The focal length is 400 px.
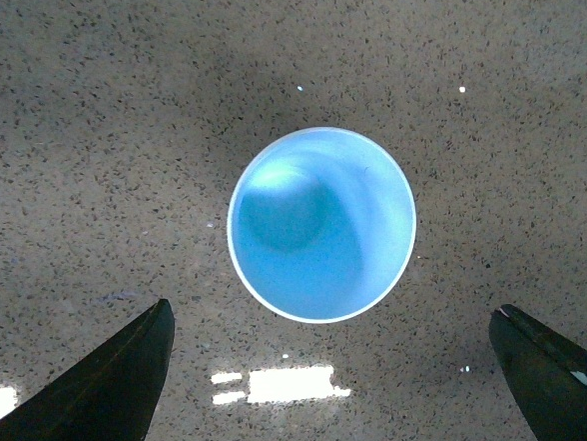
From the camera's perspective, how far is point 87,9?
0.687 feet

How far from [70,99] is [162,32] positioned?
6.1 centimetres

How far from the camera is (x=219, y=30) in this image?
0.225 meters

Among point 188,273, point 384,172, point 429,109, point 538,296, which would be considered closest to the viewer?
point 384,172

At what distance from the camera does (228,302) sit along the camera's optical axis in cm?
23.2

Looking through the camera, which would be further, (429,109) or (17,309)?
(429,109)

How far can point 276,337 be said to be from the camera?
0.239 metres

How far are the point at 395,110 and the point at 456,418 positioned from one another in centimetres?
21.0

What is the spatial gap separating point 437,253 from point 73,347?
224mm

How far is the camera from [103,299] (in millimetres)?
217

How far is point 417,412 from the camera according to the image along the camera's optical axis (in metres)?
0.261

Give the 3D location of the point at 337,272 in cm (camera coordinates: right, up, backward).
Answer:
(2.2, -2.6, -19.5)

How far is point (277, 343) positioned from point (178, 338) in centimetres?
5.8

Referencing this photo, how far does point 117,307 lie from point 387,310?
16.2 centimetres

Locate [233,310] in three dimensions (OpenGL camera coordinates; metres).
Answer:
(-0.035, -0.053, -0.232)

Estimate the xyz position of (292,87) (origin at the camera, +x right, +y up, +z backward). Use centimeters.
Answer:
(-0.1, 7.7, -23.2)

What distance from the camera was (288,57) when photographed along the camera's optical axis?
23.1 centimetres

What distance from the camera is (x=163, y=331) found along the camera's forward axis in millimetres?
93

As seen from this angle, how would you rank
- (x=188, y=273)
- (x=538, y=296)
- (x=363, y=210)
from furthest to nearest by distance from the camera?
1. (x=538, y=296)
2. (x=188, y=273)
3. (x=363, y=210)

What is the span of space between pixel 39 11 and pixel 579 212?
0.355 m

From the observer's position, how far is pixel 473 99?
0.841 ft

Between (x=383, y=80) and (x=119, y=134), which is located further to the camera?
(x=383, y=80)

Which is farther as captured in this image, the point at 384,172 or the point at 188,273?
the point at 188,273
